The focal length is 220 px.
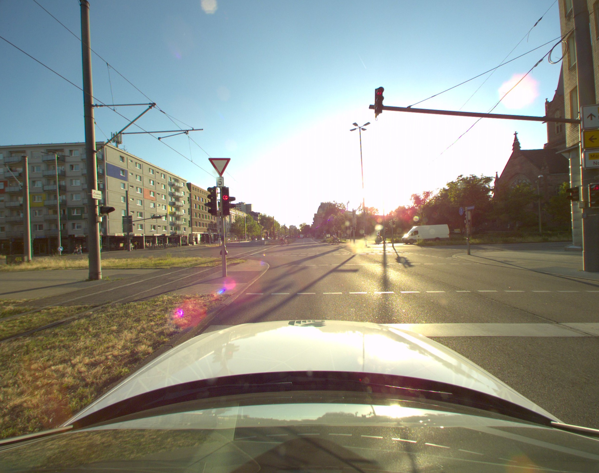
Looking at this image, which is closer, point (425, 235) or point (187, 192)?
point (425, 235)

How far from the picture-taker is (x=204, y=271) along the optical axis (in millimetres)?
10910

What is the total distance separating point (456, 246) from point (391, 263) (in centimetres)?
1765

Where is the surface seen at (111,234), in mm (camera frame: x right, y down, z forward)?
(-37818, -113, 44178)

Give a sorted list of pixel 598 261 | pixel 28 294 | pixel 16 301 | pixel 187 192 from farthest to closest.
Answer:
pixel 187 192, pixel 598 261, pixel 28 294, pixel 16 301

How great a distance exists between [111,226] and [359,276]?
5372 cm

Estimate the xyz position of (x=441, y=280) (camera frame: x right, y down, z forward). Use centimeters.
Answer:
(455, 147, 740)

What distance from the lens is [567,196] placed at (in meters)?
8.65

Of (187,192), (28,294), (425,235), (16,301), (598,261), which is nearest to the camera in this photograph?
(16,301)

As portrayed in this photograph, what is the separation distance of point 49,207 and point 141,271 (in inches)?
2068

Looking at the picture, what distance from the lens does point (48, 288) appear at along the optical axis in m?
7.53

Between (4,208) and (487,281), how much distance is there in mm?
73844

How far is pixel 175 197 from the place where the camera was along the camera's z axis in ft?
217

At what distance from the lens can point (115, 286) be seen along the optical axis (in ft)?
25.6

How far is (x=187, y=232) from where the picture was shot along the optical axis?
238 feet

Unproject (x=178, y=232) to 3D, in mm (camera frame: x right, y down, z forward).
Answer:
(-36627, -736, 65760)

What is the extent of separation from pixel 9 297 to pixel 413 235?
37585mm

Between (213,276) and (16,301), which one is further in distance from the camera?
(213,276)

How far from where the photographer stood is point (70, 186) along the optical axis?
43.2 meters

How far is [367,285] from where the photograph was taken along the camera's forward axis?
6.97 meters

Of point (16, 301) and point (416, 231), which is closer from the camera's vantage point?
point (16, 301)

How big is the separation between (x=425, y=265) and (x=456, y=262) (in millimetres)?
2594

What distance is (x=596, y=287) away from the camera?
6252 millimetres
